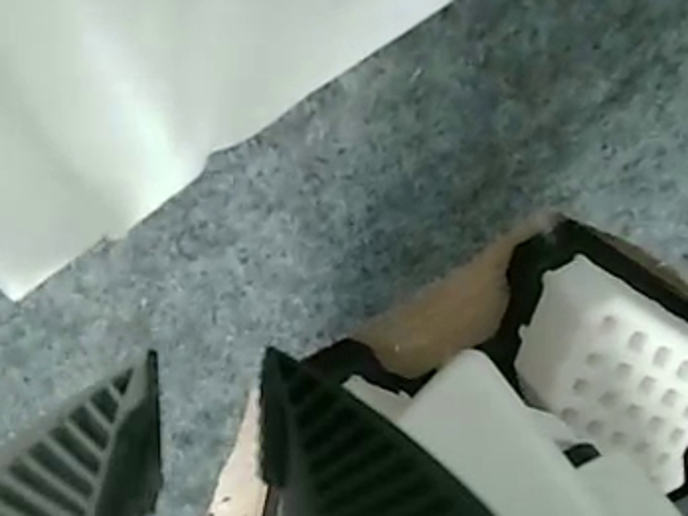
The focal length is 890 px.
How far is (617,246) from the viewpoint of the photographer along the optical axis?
20.7 cm

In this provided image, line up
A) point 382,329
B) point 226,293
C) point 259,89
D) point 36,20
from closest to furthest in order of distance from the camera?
point 36,20, point 259,89, point 226,293, point 382,329

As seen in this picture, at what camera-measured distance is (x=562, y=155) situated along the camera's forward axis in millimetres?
182

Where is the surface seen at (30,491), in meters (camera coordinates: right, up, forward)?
(-0.033, -0.025, 0.092)

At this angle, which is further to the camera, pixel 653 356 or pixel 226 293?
pixel 653 356

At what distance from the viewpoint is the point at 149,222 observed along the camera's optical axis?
15.0cm

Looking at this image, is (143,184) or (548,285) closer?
(143,184)

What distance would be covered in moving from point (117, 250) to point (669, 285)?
5.47 inches

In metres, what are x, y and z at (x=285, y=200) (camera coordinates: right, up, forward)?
(-0.010, 0.010, 0.159)

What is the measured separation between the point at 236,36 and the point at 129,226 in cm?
3.7

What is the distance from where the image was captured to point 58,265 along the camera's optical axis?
148 millimetres

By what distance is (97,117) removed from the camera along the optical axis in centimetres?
13.4

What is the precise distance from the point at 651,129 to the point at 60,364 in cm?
12.6

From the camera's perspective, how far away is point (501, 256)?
203 millimetres

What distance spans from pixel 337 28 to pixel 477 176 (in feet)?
0.151

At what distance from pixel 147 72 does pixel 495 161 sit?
72 millimetres

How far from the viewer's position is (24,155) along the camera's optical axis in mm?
134

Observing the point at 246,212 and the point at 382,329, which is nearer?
the point at 246,212

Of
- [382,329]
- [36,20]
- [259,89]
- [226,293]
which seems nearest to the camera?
[36,20]

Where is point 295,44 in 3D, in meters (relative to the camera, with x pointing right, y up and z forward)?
(-0.008, 0.034, 0.141)

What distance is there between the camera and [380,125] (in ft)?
0.519

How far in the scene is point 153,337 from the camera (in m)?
0.164

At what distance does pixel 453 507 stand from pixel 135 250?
79 millimetres
